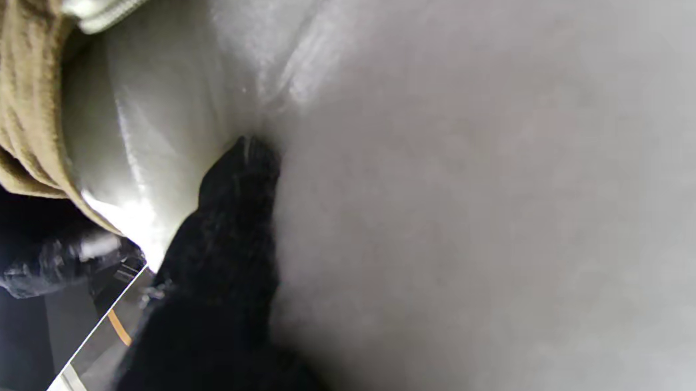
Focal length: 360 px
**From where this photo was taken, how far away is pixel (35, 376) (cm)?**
Around 279.2 cm.

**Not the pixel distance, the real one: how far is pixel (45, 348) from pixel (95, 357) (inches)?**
Around 124.9 in.

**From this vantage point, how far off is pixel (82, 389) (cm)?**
Around 85.4 cm.

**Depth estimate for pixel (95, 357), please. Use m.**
Around 0.888 m.

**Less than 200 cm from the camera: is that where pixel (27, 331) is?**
No.

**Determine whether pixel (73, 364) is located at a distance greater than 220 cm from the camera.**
No.

